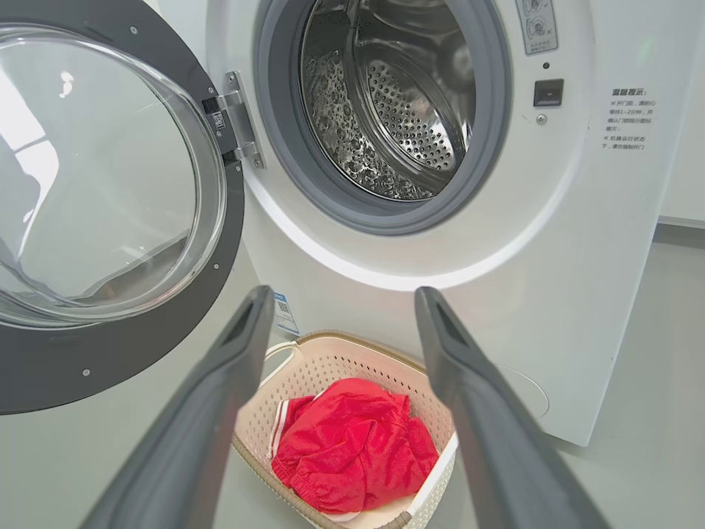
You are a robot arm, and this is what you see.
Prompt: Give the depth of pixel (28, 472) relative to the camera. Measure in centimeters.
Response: ~60.3cm

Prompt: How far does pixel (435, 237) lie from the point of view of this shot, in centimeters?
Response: ~46.9cm

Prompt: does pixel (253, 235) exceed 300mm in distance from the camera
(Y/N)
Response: Y

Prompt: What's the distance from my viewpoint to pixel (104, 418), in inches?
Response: ~27.9in

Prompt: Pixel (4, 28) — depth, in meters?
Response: ~0.269m

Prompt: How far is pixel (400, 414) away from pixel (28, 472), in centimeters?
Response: ~72.4cm

